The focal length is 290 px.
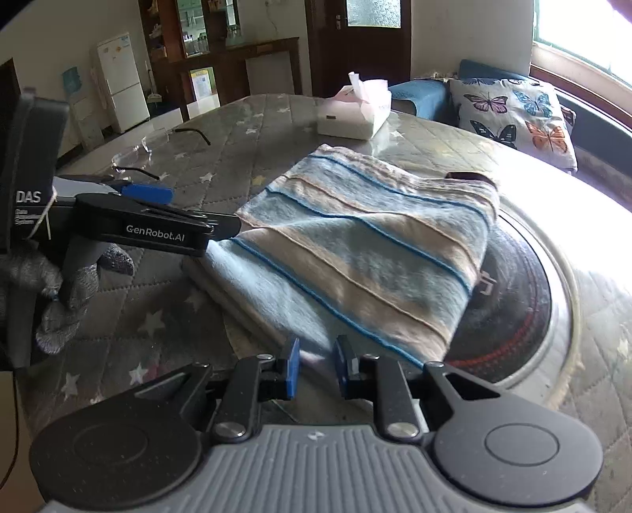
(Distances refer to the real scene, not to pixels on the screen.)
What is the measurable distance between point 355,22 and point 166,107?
2.973 meters

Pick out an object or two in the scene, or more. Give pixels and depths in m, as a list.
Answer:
- round dark inset (518, 300): 0.192 m
- quilted grey star-patterned table cover (177, 315): 0.206 m

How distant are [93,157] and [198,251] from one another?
3.997 m

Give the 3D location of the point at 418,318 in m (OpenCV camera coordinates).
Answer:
(0.060, 0.026, 0.165)

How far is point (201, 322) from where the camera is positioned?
0.200 meters

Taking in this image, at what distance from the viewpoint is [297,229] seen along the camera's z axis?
0.214 m

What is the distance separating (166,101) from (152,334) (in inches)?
181.50

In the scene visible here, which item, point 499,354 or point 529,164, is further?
point 529,164

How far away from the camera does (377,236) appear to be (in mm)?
197

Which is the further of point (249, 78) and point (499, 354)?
point (249, 78)

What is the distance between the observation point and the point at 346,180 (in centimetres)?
26.4

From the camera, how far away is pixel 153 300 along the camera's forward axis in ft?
0.712

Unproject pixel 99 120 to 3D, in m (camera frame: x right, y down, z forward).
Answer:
(-3.043, -2.159, 2.862)

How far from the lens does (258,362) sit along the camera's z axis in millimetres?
92

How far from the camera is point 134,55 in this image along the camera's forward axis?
2.681 meters

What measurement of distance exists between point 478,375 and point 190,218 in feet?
0.685

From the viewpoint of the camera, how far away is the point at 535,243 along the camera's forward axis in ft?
0.758

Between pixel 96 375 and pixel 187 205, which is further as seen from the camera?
pixel 187 205
